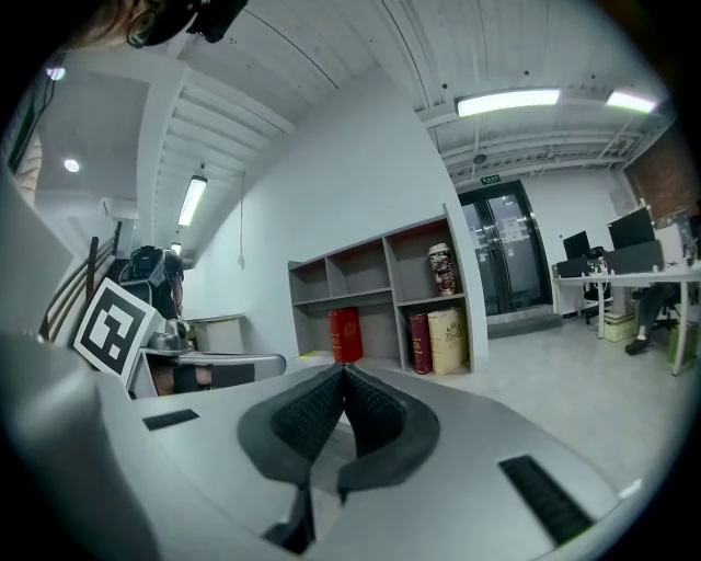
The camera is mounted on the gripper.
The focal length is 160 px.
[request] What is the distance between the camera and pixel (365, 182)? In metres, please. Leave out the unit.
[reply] 0.827
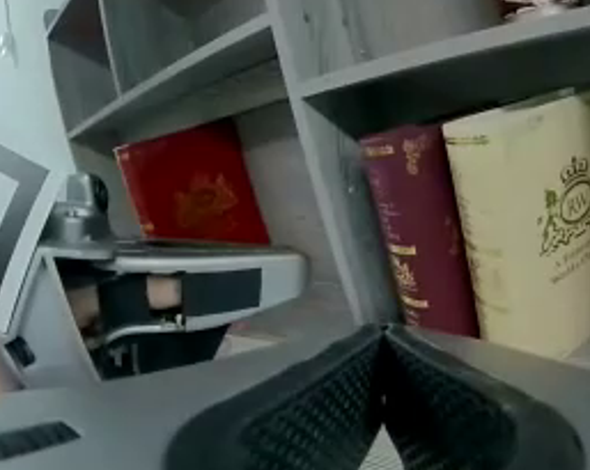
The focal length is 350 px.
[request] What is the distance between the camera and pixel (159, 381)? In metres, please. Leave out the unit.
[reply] 0.089
